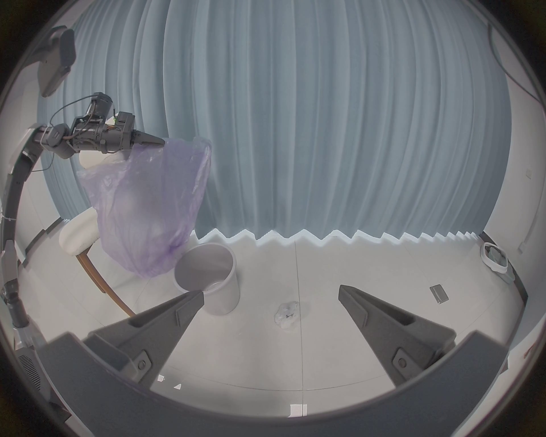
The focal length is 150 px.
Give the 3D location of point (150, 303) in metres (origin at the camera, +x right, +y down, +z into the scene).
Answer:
(-0.590, 0.411, 0.525)

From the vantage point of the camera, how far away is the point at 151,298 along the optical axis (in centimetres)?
54.8

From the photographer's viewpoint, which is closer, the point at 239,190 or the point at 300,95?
the point at 300,95

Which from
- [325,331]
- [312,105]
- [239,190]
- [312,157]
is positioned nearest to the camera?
[325,331]

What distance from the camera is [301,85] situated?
1.523ft

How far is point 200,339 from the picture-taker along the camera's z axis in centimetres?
42.5

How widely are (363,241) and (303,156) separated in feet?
2.004

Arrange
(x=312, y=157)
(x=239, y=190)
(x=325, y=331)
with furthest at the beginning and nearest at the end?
1. (x=239, y=190)
2. (x=312, y=157)
3. (x=325, y=331)

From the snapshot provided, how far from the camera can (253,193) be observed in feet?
2.321

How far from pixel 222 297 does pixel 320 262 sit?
0.495 m

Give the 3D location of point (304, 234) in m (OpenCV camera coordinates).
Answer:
(0.200, 0.096, 0.896)

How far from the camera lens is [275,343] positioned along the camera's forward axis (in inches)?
16.52

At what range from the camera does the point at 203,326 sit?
0.471 m

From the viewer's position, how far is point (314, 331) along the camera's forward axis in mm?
443

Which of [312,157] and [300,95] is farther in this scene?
[312,157]

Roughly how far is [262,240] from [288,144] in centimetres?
55.1

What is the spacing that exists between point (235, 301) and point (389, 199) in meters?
0.921

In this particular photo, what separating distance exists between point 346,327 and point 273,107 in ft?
3.097

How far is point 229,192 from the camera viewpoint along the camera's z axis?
762 mm

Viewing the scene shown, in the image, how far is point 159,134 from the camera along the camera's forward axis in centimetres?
56.0

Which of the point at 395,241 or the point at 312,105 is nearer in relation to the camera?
the point at 312,105

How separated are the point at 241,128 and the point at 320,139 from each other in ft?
1.183

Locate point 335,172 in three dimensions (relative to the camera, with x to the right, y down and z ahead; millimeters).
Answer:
(288, -211, 620)
